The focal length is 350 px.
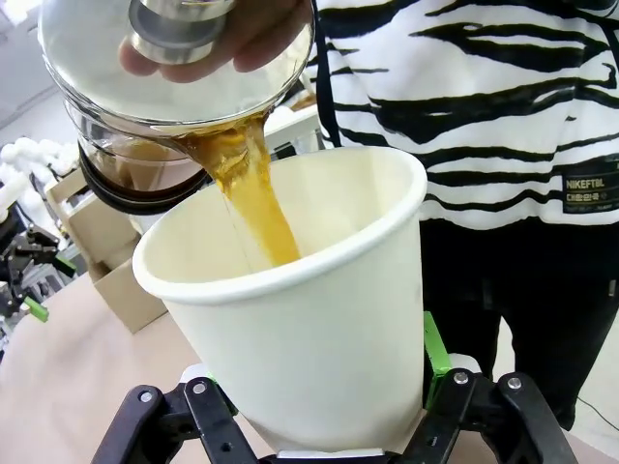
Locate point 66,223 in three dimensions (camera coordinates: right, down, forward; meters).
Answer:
(-0.336, -0.022, 0.406)

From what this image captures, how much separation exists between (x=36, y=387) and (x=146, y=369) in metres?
0.24

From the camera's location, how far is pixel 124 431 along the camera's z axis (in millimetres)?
76

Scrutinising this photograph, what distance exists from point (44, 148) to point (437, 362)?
8.561ft

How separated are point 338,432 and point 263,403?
0.077ft

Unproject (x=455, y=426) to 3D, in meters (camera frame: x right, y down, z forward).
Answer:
(0.037, 0.047, 0.075)

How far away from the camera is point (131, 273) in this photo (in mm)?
405

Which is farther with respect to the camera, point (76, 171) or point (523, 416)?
point (76, 171)

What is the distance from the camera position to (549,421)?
68 millimetres

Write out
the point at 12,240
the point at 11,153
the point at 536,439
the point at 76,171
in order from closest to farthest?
1. the point at 536,439
2. the point at 12,240
3. the point at 76,171
4. the point at 11,153

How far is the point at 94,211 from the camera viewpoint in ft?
1.44

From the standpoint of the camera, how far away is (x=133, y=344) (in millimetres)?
408

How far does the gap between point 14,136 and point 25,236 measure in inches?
237.64

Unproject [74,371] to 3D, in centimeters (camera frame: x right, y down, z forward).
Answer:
(-32.9, 18.5, 39.2)

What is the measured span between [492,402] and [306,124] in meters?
1.65

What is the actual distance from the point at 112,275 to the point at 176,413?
1.215 feet

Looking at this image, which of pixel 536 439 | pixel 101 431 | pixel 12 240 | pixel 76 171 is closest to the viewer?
pixel 536 439

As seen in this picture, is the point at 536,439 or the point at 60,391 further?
the point at 60,391

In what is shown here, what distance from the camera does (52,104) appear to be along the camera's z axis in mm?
4390

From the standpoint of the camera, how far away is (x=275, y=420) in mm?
88

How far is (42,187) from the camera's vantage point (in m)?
2.06

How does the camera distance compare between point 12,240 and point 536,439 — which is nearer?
point 536,439

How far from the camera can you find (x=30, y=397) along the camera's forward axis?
36.5cm
